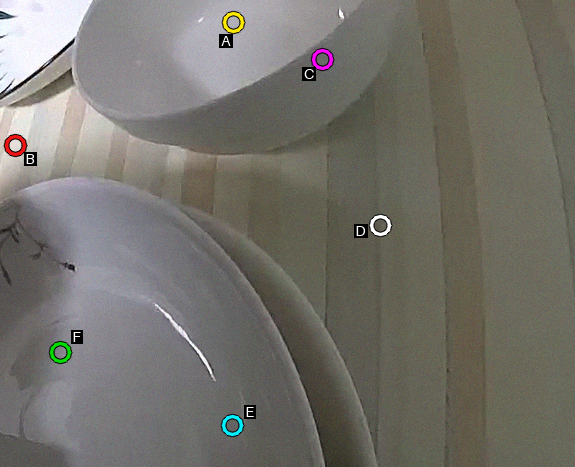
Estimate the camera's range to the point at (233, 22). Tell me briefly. 0.213m.
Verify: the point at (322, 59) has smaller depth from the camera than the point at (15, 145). Yes.
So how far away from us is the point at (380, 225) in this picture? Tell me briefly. 0.164m.
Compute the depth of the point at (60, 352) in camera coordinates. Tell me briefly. Depth: 0.162m.
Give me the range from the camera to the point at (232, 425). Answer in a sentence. Its depth is about 0.133m.
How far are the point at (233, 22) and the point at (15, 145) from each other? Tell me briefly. Somewhere around 0.140m.
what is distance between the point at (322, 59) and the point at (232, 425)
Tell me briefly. About 0.102m.
